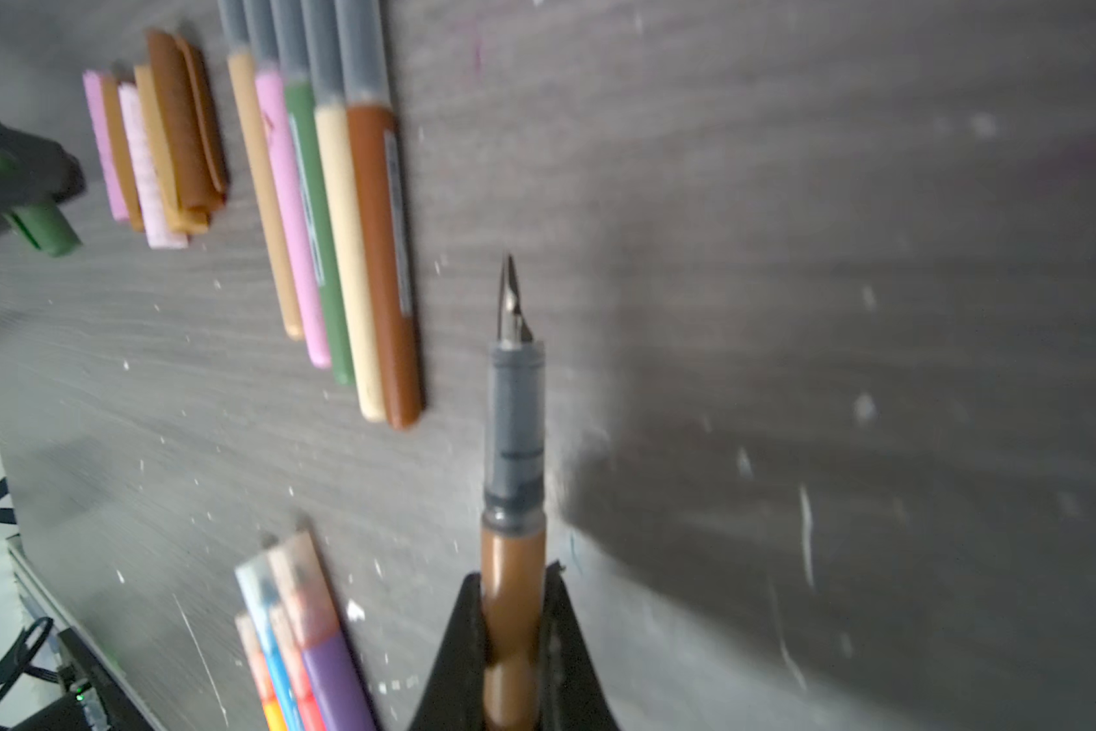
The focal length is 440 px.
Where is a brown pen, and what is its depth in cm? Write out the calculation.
Location: (514, 521)
Endpoints: (483, 493), (543, 493)
Span in the image = 543 - 483 = 60 px
Actual span ≈ 1.0 cm
Distance = focal length * actual span / span in the image = 440 * 1.0 / 60 = 7.3 cm
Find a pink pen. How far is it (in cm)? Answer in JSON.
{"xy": [262, 38], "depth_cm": 12.4}
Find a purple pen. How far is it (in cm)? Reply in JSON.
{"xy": [293, 558], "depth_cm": 16.5}
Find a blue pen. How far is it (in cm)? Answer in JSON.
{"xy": [254, 577], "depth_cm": 18.0}
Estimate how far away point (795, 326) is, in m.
0.077
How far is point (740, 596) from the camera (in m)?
0.090
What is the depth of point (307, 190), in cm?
12.3
